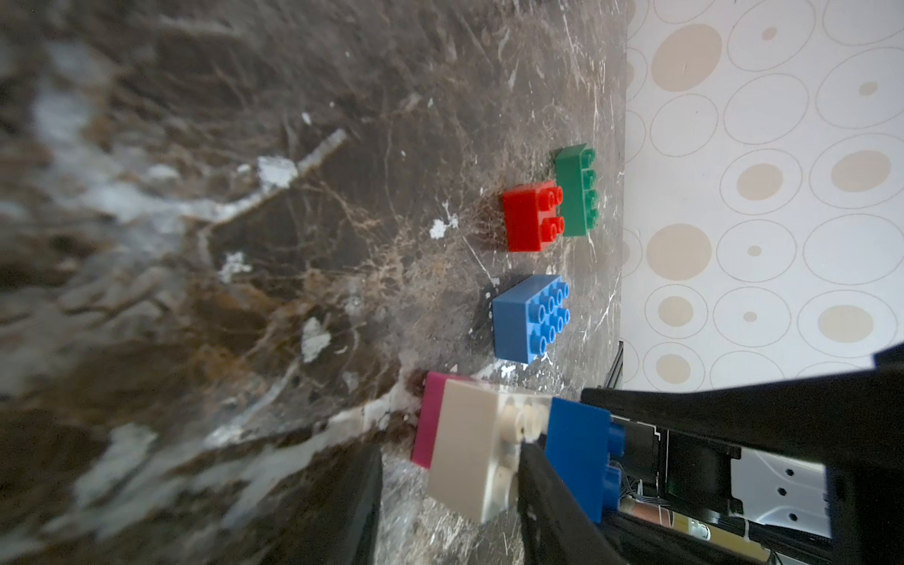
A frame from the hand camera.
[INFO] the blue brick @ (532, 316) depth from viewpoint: 0.160 metres
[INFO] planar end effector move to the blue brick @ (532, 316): Right 0.043 metres / up 0.001 metres
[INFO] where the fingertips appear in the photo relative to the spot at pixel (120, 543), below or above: Above
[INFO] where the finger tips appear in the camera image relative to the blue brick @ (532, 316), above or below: Below
